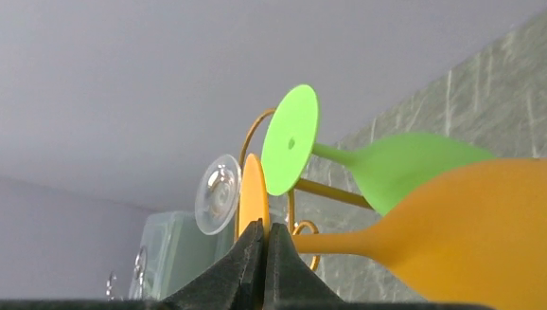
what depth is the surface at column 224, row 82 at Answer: 65.8 centimeters
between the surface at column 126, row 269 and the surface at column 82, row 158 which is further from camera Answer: the surface at column 126, row 269
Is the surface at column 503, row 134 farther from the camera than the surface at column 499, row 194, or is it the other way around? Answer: the surface at column 503, row 134
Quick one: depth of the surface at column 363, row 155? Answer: 29.6 centimeters
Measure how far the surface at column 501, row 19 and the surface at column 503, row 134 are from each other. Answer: 15.3 centimeters
